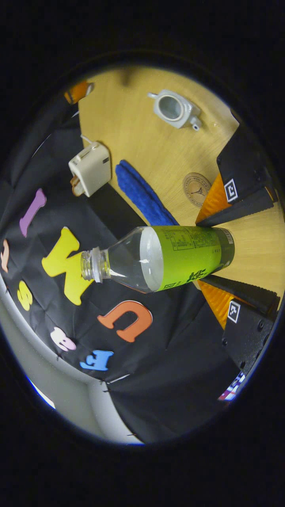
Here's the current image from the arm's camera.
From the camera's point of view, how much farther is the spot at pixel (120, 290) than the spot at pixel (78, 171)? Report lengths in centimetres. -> 31.5 centimetres
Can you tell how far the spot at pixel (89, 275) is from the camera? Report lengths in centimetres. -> 9.8 centimetres
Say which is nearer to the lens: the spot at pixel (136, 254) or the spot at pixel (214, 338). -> the spot at pixel (136, 254)
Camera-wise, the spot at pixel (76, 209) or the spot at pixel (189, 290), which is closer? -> the spot at pixel (76, 209)
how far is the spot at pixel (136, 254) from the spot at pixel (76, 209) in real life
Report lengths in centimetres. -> 61.2 centimetres
